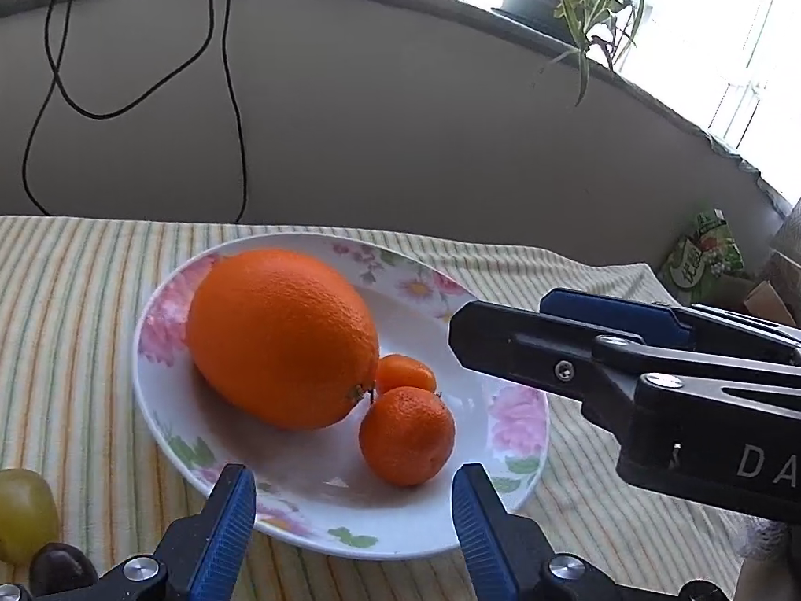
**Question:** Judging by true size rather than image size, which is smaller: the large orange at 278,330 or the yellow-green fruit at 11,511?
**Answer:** the yellow-green fruit

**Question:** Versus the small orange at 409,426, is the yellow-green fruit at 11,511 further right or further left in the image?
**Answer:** left

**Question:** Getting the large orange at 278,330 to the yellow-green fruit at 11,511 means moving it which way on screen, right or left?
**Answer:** left

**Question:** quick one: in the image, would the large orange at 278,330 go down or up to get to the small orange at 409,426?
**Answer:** down

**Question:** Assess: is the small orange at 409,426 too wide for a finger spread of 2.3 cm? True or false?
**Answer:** true

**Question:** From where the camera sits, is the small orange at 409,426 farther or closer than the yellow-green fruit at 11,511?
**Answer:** farther

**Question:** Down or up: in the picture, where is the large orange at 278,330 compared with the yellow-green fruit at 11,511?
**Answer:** up

